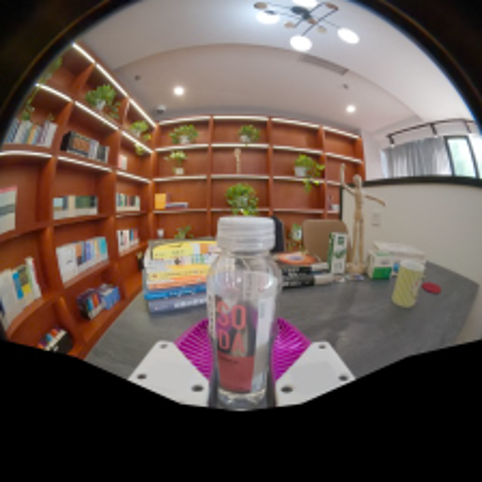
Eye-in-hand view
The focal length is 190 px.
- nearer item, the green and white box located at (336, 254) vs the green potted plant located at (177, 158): the green and white box
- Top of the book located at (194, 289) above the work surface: 3.4 centimeters
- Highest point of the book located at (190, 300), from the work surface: 1.9 centimeters
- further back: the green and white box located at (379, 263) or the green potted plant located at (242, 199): the green potted plant
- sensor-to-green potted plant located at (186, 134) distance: 215.6 centimeters
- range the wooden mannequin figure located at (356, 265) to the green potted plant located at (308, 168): 211.4 centimeters
